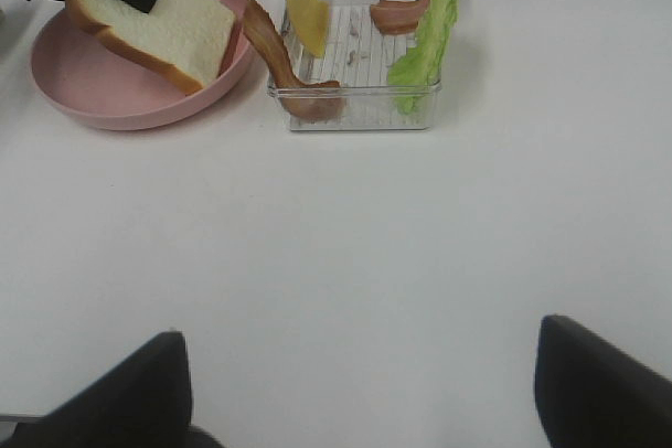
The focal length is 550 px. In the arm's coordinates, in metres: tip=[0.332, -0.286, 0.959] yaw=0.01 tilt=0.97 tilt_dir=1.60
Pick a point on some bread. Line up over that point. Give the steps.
Bread: pixel (180, 40)
Going straight down, the gripper lands: below the image
Gap right in the image ≈ -0.146 m
Gap up in the image ≈ 0.348 m
Image right, in the arm's axes = (cos(yaw), sin(yaw)) = (cos(0.01), sin(0.01)) = (1.000, 0.010)
Image up, in the arm's axes = (-sin(yaw), cos(yaw)) = (-0.010, 1.000)
Move = gap right × image right + gap up × image up = -0.146 × (1.000, 0.010) + 0.348 × (-0.010, 1.000) = (-0.149, 0.347) m
Goal = tip + move = (0.332, -0.286) + (-0.149, 0.347) = (0.183, 0.061) m
Distance to move = √((-0.149)² + 0.347²) = 0.378 m
Lined up before moving (within 0.02 m)? 0.378 ≥ 0.02, so no
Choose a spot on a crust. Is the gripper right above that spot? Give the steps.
Crust: pixel (80, 18)
Going straight down, the gripper lands: below the image
Gap right in the image ≈ -0.202 m
Gap up in the image ≈ 0.315 m
Image right, in the arm's axes = (cos(yaw), sin(yaw)) = (cos(0.01), sin(0.01)) = (1.000, 0.010)
Image up, in the arm's axes = (-sin(yaw), cos(yaw)) = (-0.010, 1.000)
Move = gap right × image right + gap up × image up = -0.202 × (1.000, 0.010) + 0.315 × (-0.010, 1.000) = (-0.205, 0.313) m
Goal = tip + move = (0.332, -0.286) + (-0.205, 0.313) = (0.127, 0.027) m
Distance to move = √((-0.205)² + 0.313²) = 0.374 m
Lined up (within 0.02 m)? 0.374 ≥ 0.02, so no
